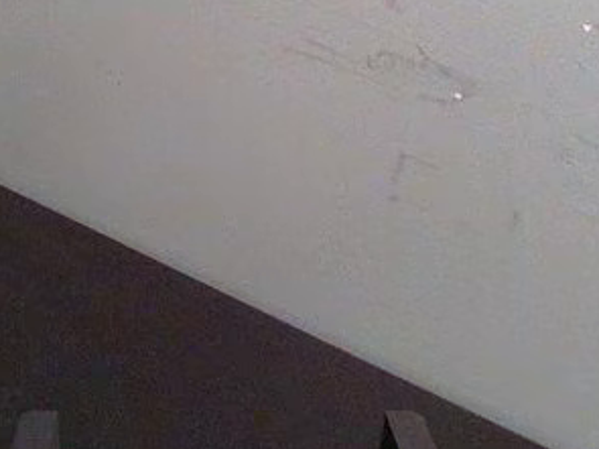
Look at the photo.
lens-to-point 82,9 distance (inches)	15.9
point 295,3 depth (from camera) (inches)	15.3
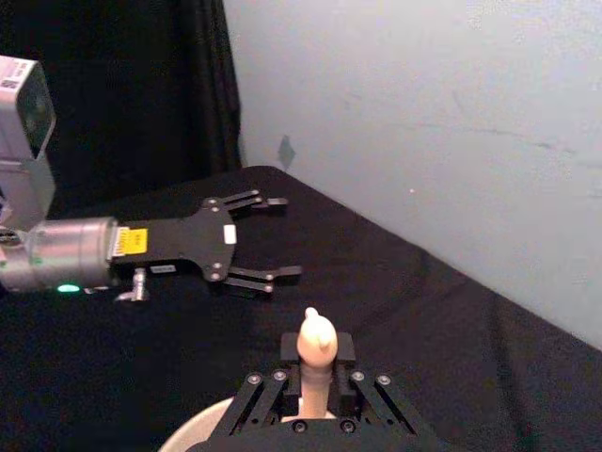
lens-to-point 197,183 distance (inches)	30.3
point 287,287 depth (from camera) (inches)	17.9
